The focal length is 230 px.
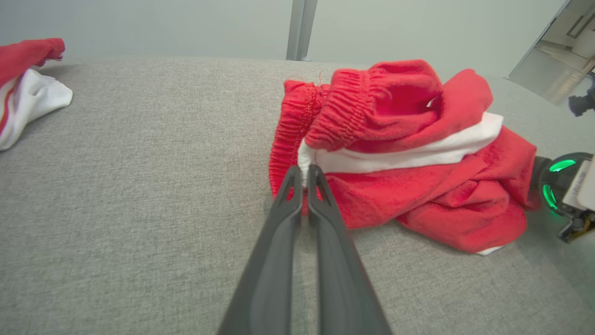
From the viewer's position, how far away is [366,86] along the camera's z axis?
0.10 meters

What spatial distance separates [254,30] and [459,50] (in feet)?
2.42

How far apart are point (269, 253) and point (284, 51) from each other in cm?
67.6

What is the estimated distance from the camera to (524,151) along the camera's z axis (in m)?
0.16

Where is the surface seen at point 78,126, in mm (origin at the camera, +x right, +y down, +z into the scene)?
(-180, -29, 180)

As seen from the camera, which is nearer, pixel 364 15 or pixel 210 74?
pixel 210 74

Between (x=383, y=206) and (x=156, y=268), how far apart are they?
128 mm

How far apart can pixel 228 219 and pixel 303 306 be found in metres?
0.07

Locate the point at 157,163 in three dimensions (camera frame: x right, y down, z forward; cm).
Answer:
(-10.3, 0.2, 16.6)

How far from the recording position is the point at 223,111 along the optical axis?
220mm

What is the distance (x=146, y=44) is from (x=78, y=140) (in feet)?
1.61

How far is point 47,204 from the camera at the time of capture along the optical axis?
133 millimetres

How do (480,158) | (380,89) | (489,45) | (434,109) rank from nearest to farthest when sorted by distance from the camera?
(380,89), (434,109), (480,158), (489,45)

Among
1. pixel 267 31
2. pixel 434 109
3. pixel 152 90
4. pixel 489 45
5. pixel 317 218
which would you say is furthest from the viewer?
pixel 489 45

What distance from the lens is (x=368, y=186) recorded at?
123 millimetres

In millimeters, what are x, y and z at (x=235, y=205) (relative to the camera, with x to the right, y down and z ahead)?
(-41, 30, 154)

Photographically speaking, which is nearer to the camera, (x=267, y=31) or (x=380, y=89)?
(x=380, y=89)

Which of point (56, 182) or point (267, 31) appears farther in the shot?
point (267, 31)

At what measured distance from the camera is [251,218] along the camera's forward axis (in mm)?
149

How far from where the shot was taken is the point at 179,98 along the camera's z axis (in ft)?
0.74

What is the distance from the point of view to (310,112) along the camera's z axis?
11.3 centimetres

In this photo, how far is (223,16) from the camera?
54.3 cm

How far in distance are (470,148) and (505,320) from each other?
11.2 cm
